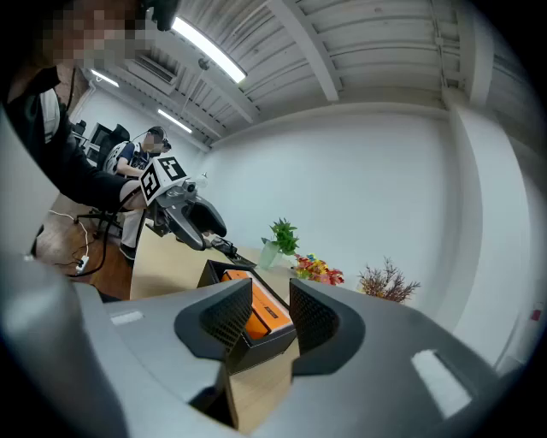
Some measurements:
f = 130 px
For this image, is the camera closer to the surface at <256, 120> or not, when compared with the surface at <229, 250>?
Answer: No.
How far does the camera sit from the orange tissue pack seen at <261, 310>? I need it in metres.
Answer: From where the picture was taken, the orange tissue pack seen at <261, 310> is about 0.18m away.
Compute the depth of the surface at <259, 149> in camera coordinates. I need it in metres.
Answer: The distance from the camera to the surface at <259, 149> is 2.04m.
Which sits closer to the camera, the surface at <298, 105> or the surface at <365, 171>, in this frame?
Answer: Out of the surface at <298, 105> and the surface at <365, 171>, closest to the camera is the surface at <365, 171>.
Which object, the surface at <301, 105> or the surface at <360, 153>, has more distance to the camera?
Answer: Measured from the camera, the farther of the surface at <301, 105> and the surface at <360, 153> is the surface at <301, 105>.
